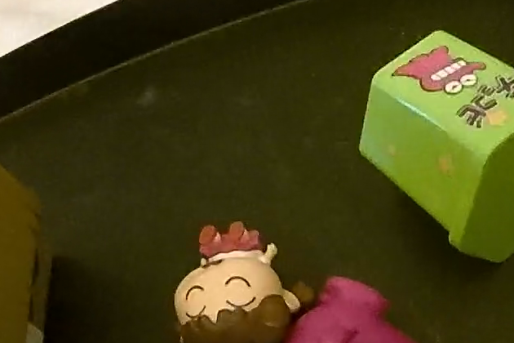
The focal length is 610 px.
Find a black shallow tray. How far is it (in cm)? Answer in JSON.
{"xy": [214, 94], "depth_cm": 24.2}
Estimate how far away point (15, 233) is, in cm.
17.9
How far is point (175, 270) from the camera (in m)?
0.200
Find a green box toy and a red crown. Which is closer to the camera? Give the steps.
Green box toy: pixel (485, 145), depth ≈ 14.0 cm
Red crown: pixel (237, 238), depth ≈ 17.5 cm
Compare the depths: 14.0 < 17.5
Closer to the camera: green box toy
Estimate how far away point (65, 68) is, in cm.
26.8
